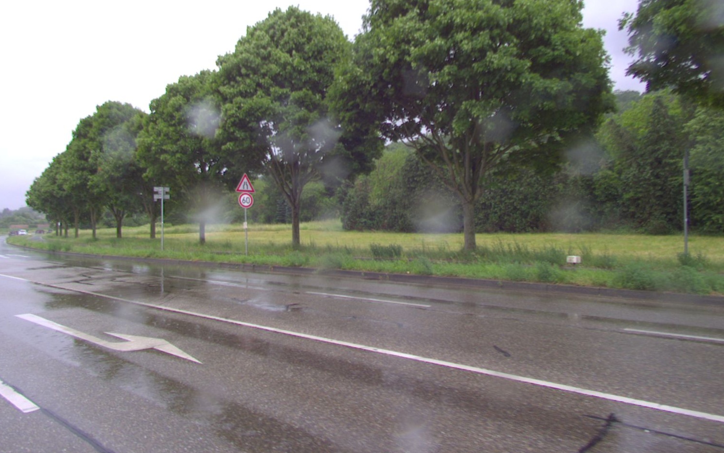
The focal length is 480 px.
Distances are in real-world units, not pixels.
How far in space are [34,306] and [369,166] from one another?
15759 millimetres

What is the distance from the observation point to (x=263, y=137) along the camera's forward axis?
76.8 ft

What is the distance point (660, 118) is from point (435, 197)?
21297 mm

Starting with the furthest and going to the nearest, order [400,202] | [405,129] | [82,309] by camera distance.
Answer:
[400,202] > [82,309] > [405,129]

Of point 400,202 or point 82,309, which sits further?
point 400,202

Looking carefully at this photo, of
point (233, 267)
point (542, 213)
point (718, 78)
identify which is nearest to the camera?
point (718, 78)

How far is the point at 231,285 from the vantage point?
18.2m

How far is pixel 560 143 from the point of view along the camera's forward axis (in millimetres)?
16459

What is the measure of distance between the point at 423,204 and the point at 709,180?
24788 millimetres

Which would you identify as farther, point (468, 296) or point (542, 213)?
point (542, 213)

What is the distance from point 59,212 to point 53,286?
67368mm

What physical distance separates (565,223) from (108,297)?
137 feet

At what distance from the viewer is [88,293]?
1075 cm

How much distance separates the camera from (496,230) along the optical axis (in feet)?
158

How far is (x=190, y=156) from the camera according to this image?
28000mm

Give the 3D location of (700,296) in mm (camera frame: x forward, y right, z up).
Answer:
(9243, 6106, -1231)

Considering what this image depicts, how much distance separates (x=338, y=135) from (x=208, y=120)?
20.5 ft

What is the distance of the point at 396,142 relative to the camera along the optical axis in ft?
61.2

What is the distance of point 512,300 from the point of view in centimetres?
1141

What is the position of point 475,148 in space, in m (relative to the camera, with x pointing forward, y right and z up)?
(17.19, 3.94, 2.68)

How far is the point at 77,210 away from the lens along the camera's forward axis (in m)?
58.2

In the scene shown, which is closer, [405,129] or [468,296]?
[468,296]

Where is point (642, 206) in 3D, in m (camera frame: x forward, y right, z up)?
(40.42, 22.44, 1.60)
